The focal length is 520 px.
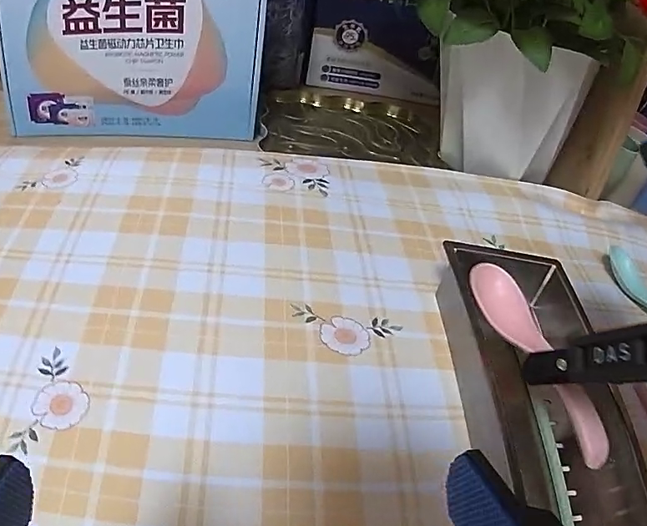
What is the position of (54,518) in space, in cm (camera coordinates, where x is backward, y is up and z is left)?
(-18.5, -11.4, 11.7)

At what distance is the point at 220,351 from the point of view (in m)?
0.281

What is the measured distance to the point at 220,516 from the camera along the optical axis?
0.680 ft

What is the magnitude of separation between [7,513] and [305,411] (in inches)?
7.59

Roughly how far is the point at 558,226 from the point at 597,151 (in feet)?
0.349

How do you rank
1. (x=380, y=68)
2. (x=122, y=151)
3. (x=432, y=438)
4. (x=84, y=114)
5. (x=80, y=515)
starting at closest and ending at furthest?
1. (x=80, y=515)
2. (x=432, y=438)
3. (x=122, y=151)
4. (x=84, y=114)
5. (x=380, y=68)

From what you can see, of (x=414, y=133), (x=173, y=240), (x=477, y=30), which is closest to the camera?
(x=173, y=240)

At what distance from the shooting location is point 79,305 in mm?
285

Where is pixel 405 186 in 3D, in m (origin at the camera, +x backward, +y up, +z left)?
(-0.461, 0.069, -0.075)

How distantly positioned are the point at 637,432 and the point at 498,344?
13.7 centimetres

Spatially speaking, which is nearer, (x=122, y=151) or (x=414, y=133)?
(x=122, y=151)

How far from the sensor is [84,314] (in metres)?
0.281

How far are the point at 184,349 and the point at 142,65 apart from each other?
0.323m

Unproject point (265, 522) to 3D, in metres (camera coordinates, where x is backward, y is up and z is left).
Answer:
(-0.210, -0.116, 0.023)

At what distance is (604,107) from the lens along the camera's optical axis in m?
0.461

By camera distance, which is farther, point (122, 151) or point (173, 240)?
point (122, 151)

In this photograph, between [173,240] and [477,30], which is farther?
[477,30]

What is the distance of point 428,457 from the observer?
25.4 cm

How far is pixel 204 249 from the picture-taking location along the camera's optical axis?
346 millimetres

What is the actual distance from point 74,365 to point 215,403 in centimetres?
8.2

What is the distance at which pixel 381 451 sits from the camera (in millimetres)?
252

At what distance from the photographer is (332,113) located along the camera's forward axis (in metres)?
0.625

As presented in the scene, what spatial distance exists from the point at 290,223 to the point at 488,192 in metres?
0.211
